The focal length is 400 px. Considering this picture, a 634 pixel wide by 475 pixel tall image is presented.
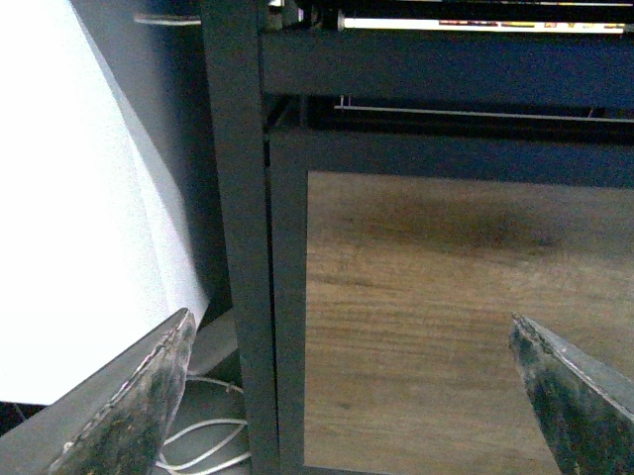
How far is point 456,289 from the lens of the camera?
322mm

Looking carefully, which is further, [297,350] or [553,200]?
[297,350]

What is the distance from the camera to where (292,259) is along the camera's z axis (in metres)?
0.317

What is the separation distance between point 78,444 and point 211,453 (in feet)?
2.126

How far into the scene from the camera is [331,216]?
0.966 feet

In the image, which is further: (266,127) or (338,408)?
(338,408)

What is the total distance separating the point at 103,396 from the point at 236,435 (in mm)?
650

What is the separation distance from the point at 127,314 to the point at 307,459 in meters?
0.306

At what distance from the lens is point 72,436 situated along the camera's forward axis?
60 mm

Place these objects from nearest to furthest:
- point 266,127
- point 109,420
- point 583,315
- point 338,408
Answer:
point 109,420 < point 266,127 < point 583,315 < point 338,408

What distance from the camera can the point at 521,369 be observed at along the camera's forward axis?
3.71 inches

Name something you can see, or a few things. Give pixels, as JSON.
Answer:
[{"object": "white cable", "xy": [209, 424]}]

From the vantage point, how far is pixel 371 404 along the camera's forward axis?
1.348ft

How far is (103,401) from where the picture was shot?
0.067 meters

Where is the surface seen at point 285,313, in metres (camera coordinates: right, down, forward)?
(-0.027, 0.064, 0.351)

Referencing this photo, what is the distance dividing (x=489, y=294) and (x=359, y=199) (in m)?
0.139

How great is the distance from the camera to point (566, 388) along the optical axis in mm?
80

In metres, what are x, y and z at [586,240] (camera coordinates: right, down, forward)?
(0.200, 0.000, 0.288)
